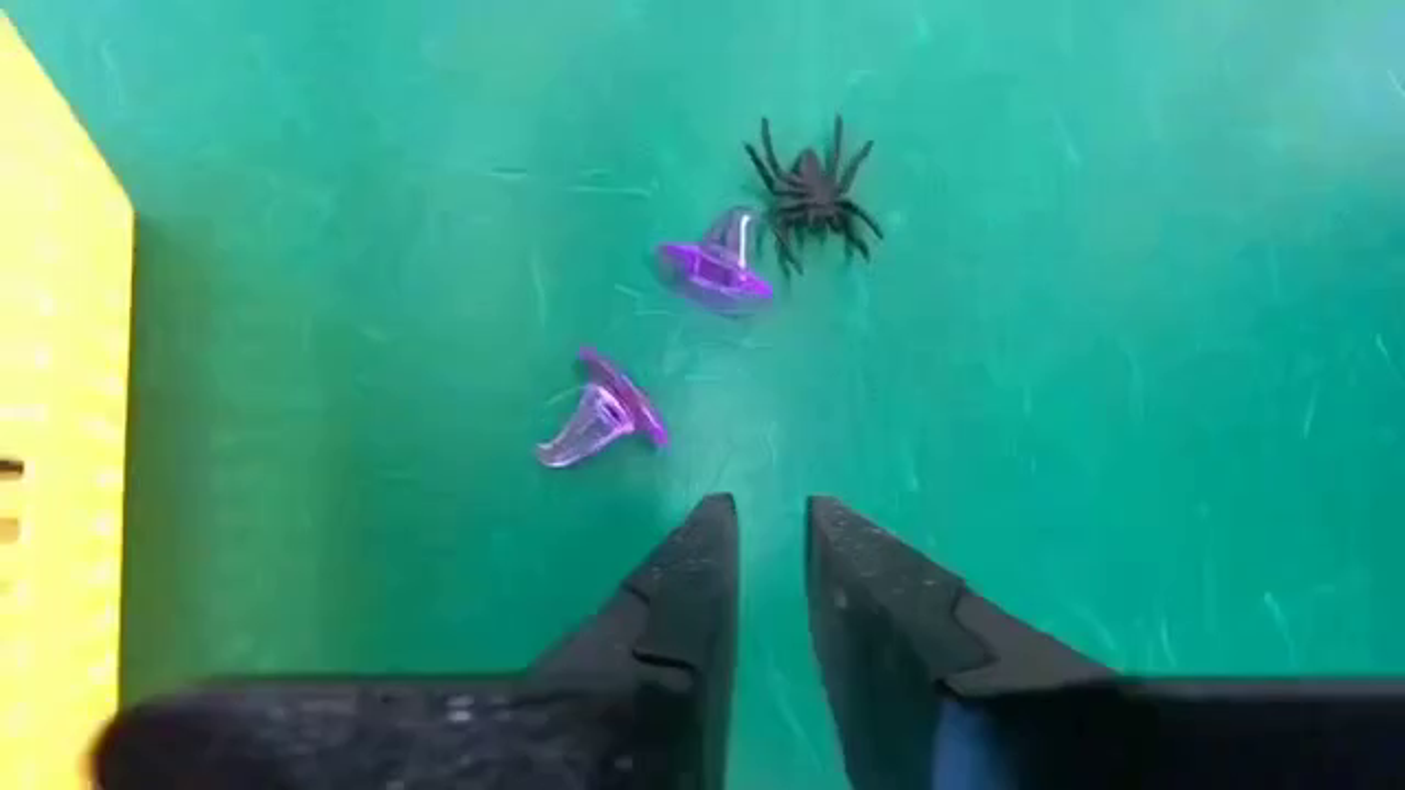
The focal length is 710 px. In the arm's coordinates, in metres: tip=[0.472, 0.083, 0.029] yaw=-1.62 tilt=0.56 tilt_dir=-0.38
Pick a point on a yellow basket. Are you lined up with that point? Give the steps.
Yellow basket: pixel (66, 209)
Where the gripper would land: (732, 526)
Offset right in the picture ≈ -0.096 m
Offset up in the picture ≈ 0.040 m
Picture right, in the arm's axes = (cos(yaw), sin(yaw)) = (cos(-1.62), sin(-1.62)) = (-0.049, -0.999)
Picture up, in the arm's axes = (-sin(yaw), cos(yaw)) = (0.999, -0.049)
Move = offset right × picture right + offset up × picture up = -0.096 × (-0.049, -0.999) + 0.040 × (0.999, -0.049) = (0.045, 0.094) m
Target = tip + move = (0.472, 0.083) + (0.045, 0.094) = (0.517, 0.177) m
Length of the move = √(0.045² + 0.094²) = 0.104 m
Lined up (within 0.02 m)? 0.104 ≥ 0.02, so no
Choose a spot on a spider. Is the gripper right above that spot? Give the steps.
Spider: pixel (817, 209)
Where the gripper would land: (732, 526)
Offset right in the picture ≈ 0.019 m
Offset up in the picture ≈ 0.066 m
Picture right, in the arm's axes = (cos(yaw), sin(yaw)) = (cos(-1.62), sin(-1.62)) = (-0.049, -0.999)
Picture up, in the arm's axes = (-sin(yaw), cos(yaw)) = (0.999, -0.049)
Move = offset right × picture right + offset up × picture up = 0.019 × (-0.049, -0.999) + 0.066 × (0.999, -0.049) = (0.065, -0.022) m
Target = tip + move = (0.472, 0.083) + (0.065, -0.022) = (0.537, 0.061) m
Length of the move = √(0.065² + (-0.022)²) = 0.069 m
Lined up (within 0.02 m)? 0.069 ≥ 0.02, so no
